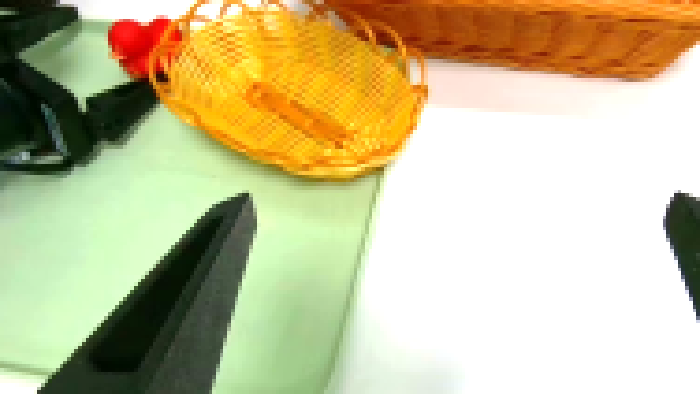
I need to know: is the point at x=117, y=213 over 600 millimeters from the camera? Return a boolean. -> False
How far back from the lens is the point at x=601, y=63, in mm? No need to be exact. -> About 355 millimeters
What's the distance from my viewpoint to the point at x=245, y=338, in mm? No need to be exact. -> About 307 millimeters
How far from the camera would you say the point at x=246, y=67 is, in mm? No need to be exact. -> About 396 millimeters
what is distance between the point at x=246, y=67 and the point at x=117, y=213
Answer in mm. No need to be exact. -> About 132 millimeters
